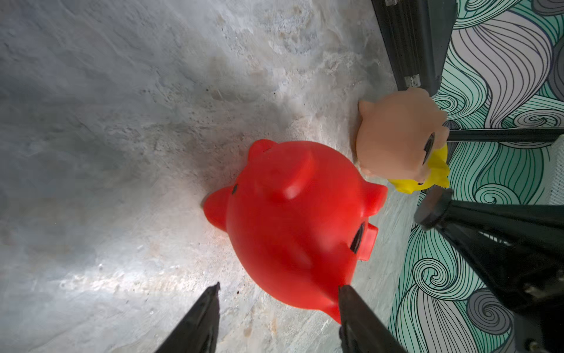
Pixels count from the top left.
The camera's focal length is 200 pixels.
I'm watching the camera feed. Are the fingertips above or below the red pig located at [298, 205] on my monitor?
Below

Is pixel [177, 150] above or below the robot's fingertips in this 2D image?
Above

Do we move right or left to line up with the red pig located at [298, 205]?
Right

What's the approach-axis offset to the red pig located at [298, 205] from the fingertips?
0.025 m

